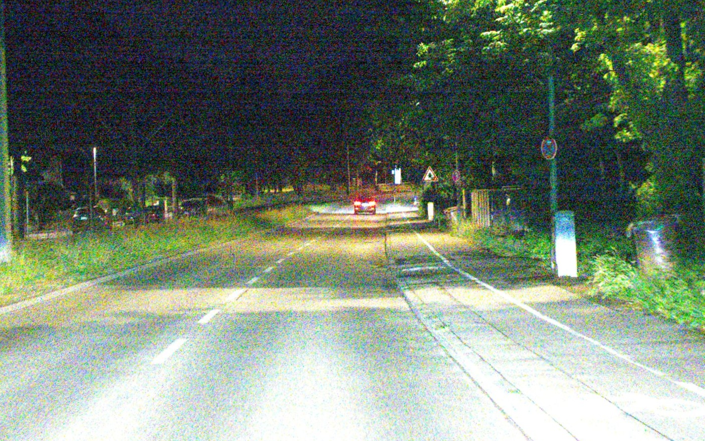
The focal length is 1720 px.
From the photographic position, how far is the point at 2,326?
21.5 m

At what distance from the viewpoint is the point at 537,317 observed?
822 inches

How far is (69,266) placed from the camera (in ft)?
111

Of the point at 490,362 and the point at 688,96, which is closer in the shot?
the point at 490,362

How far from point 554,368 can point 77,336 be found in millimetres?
6925

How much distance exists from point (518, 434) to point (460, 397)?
213cm

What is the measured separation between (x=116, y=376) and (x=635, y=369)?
4.52 metres

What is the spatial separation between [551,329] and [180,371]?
5.23 meters

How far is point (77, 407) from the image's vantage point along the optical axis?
1281cm

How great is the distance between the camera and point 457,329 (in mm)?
19686

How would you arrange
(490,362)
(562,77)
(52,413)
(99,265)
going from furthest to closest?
(99,265) > (562,77) > (490,362) > (52,413)

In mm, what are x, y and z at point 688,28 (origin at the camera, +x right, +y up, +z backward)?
(5304, 3011, -27324)

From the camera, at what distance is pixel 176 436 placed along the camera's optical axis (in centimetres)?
1123

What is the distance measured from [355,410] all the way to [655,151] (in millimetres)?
21322

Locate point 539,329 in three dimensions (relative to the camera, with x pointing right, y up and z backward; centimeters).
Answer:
(209, -120, -1926)

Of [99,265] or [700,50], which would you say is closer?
[700,50]

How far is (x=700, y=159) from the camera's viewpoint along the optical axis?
91.2ft

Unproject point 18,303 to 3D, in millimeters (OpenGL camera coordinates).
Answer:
(-4804, -1184, -24632)

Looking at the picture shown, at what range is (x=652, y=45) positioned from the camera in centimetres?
2744

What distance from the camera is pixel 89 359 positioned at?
16869 millimetres

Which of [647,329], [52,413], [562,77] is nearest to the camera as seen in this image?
[52,413]

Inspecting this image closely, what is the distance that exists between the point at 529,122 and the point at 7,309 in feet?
40.3

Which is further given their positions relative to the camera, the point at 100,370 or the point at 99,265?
the point at 99,265
